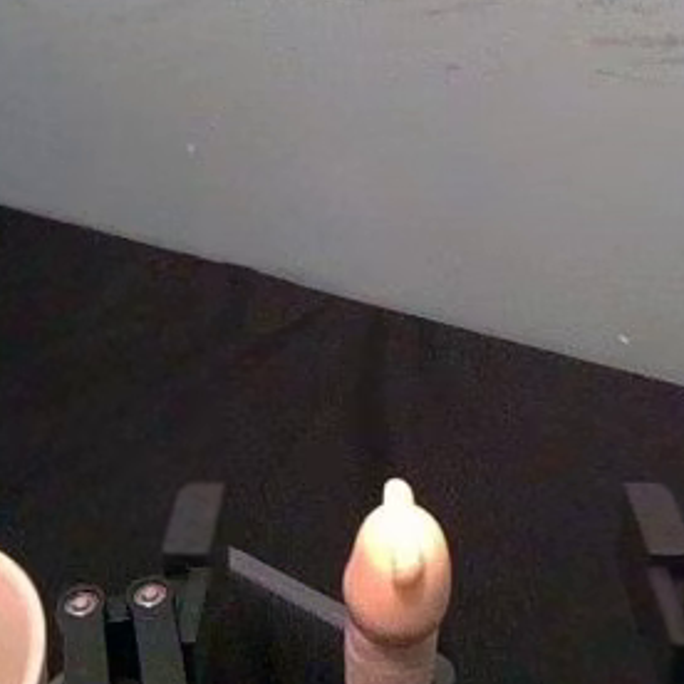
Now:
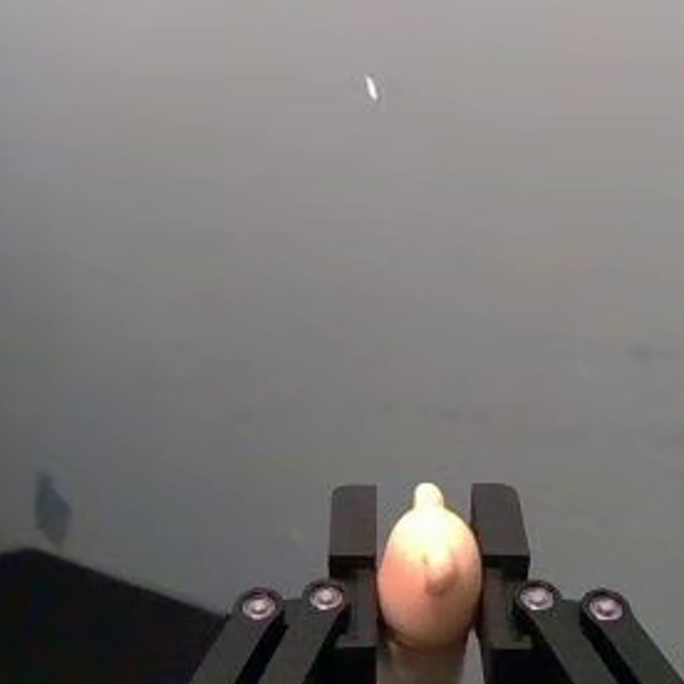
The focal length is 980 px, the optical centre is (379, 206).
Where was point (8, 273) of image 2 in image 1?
out of view
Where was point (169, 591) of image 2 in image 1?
[54, 213]
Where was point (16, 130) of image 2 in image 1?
out of view
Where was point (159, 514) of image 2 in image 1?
[41, 132]
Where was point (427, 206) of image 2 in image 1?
out of view
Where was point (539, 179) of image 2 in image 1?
out of view
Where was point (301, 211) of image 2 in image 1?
out of view
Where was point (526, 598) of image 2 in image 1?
on the gripper
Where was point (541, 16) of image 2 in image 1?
out of view
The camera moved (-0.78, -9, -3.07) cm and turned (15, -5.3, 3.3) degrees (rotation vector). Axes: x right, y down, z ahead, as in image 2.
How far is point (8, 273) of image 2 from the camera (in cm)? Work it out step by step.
In image 1: out of view, so can't triangulate
Estimated depth ≈ 81.1 cm
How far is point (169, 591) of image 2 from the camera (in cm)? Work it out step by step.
In image 1: (54, 213)
Lens distortion: small
Without the rotation = (54, 213) rotated by (-15, 5.3, -3.3) degrees = (150, 489)
Disparity in y = 489 − 591 = -102 px
Pixels from centre = 489 − 206 = 283 px
Depth = (focal length × move down − pixels from centre × move ahead) ÷ disparity = (980 × (-9) − 283 × (-3.07)) ÷ (-102) = (-8820 − (-868.81)) ÷ (-102) = -7951.19 ÷ (-102) = 78.0 cm
